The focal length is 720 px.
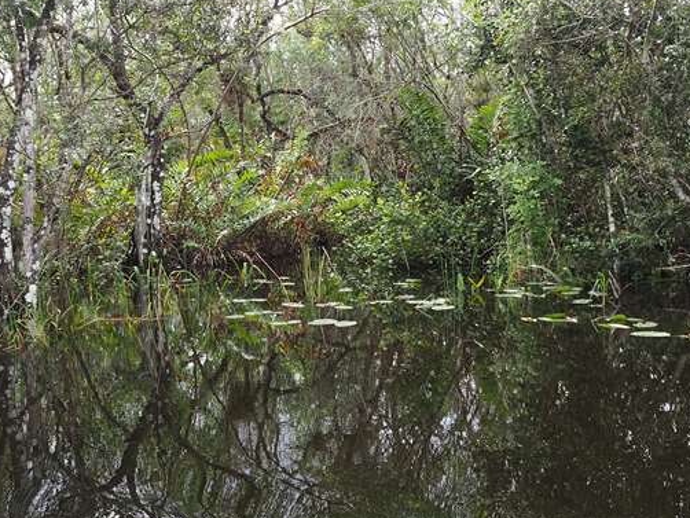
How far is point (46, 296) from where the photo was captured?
717 centimetres

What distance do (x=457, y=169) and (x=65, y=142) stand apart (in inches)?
237

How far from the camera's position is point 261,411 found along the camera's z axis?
4513 mm

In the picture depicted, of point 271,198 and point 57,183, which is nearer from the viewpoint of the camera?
point 57,183

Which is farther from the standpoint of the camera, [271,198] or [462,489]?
[271,198]

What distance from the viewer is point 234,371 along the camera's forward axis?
5.48m

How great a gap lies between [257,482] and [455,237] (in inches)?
289

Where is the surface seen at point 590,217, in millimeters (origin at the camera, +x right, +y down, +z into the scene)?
(3137, -548, 9507)

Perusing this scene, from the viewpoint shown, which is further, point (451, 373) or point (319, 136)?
point (319, 136)

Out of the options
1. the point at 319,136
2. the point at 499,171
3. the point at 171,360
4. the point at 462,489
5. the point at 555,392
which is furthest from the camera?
the point at 319,136

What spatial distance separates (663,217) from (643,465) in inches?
223

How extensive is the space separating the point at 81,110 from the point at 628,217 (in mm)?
6367

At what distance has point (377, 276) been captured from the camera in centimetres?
1008

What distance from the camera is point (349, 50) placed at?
13.1 meters

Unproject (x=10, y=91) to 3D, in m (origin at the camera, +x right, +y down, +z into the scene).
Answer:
(-3.79, -1.89, 7.75)

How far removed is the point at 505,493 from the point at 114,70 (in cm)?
669

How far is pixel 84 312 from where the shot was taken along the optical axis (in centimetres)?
720

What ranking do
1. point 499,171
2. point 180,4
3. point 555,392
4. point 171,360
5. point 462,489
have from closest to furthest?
point 462,489, point 555,392, point 171,360, point 180,4, point 499,171

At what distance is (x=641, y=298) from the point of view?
27.4 feet

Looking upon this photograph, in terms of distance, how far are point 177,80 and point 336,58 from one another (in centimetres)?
664

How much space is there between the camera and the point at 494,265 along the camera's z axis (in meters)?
9.72

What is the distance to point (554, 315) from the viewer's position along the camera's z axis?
23.2 ft

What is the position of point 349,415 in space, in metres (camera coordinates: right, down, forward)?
(0.02, 0.93, 4.43)
